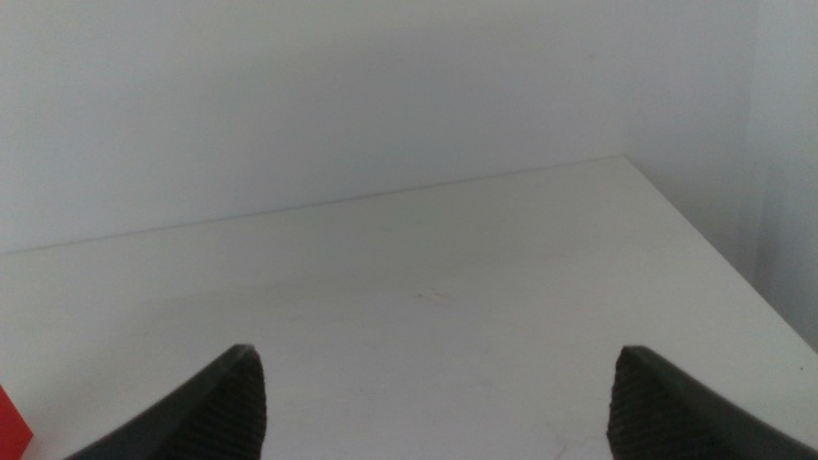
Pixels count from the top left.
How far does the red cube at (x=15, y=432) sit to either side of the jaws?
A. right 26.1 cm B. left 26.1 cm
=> B.
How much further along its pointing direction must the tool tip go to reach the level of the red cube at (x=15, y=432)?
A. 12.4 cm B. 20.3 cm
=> B.
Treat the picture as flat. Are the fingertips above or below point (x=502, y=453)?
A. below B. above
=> B.
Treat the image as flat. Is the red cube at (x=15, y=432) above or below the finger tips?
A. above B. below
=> B.
